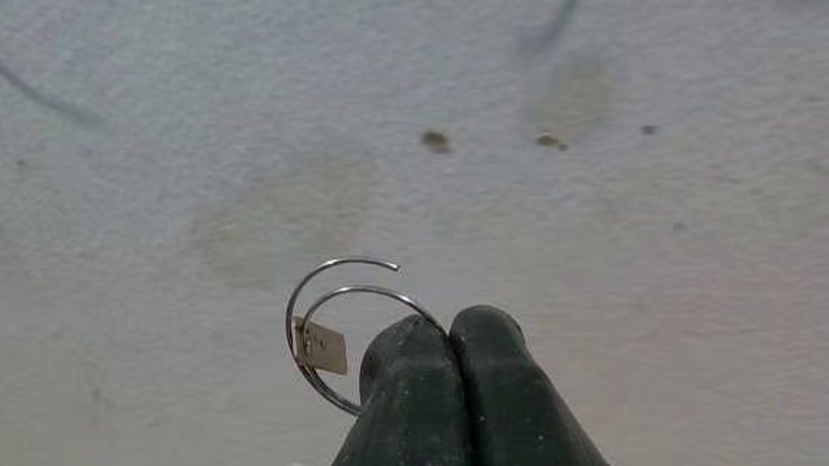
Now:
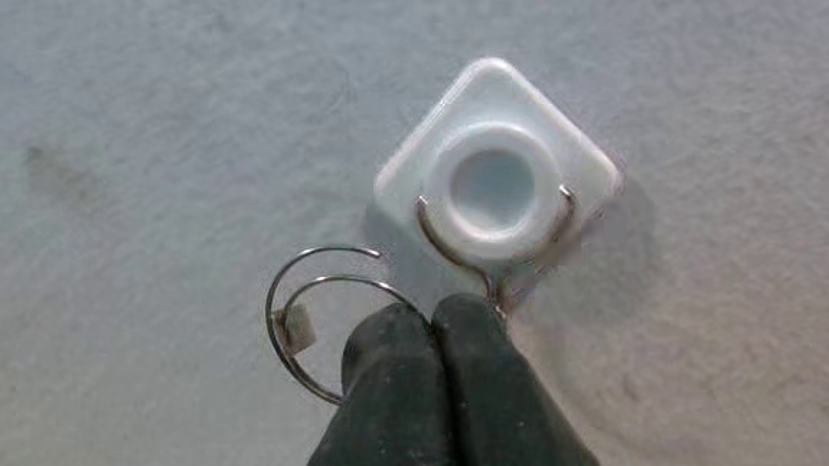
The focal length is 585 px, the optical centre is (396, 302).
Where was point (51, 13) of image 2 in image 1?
out of view
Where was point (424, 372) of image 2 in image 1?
on the gripper
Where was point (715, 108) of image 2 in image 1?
out of view
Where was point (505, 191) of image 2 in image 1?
out of view
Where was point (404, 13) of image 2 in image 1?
out of view
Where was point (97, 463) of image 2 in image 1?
[201, 40]
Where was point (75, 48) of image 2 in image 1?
out of view
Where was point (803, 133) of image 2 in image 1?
out of view
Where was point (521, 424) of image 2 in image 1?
on the gripper
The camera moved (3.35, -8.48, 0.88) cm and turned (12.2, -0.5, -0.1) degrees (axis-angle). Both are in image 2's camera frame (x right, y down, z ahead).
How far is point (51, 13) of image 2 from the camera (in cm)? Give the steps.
In image 1: out of view, so can't triangulate
Estimated depth ≈ 12.3 cm
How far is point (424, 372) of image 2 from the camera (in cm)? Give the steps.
In image 1: it moves with the camera, so can't triangulate
Estimated depth ≈ 7.3 cm
